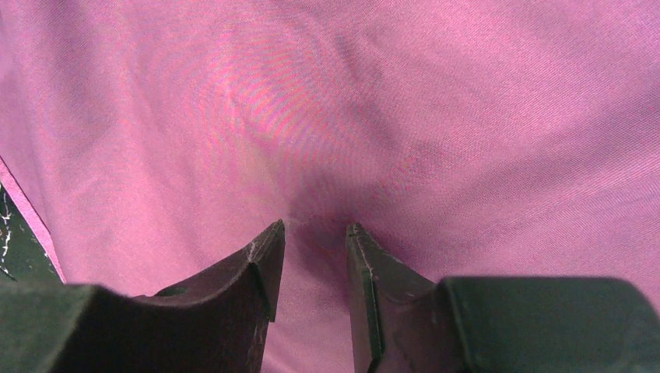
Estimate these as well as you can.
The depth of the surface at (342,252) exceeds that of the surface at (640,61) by 2.0 inches.
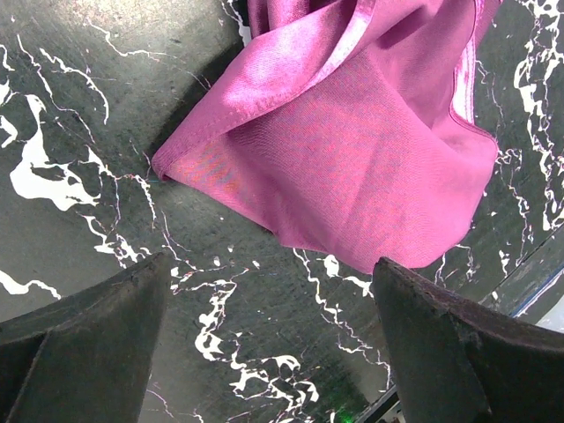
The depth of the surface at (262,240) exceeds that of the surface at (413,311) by 5.8 inches.
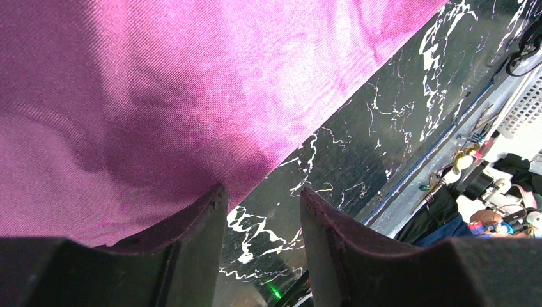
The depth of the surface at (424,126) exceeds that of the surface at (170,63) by 9.2 inches.
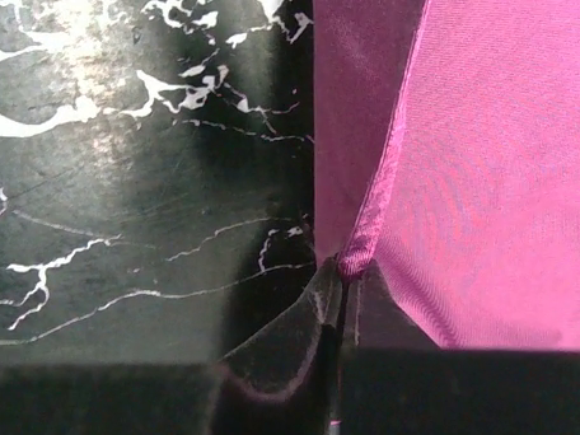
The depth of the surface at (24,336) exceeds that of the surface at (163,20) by 1.5 inches.
